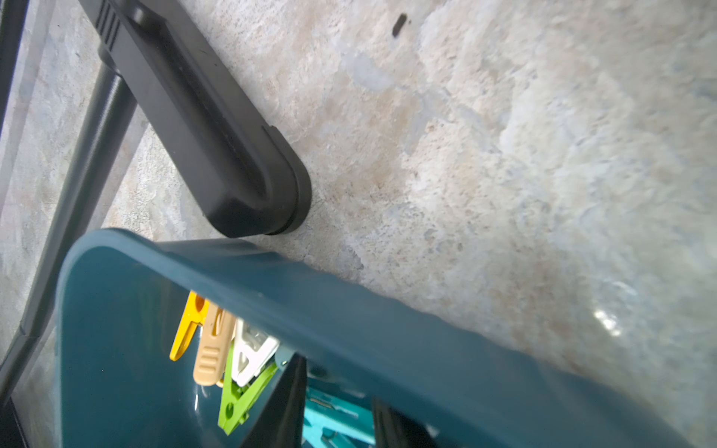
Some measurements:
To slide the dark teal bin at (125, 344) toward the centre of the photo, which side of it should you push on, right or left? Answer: left
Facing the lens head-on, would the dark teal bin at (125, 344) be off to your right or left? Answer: right
